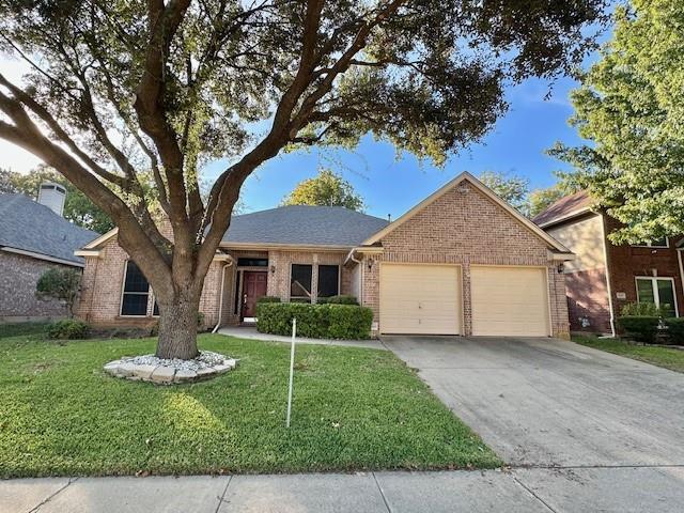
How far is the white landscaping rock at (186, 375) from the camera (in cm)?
575.0
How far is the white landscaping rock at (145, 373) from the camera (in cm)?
577.0
